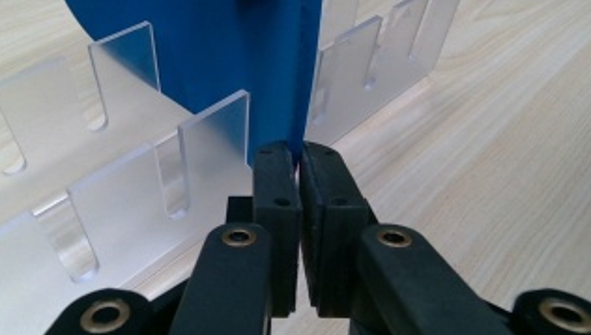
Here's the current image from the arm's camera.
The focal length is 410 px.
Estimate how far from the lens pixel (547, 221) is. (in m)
Close to 0.197 meters.
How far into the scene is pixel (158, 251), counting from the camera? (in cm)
15.9 centimeters or so.
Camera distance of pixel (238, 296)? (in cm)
Around 6.0 centimeters.
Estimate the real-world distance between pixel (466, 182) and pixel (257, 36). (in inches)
Around 5.2 inches, point to point.
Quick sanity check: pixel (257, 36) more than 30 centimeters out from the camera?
No
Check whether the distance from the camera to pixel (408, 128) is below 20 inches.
Yes
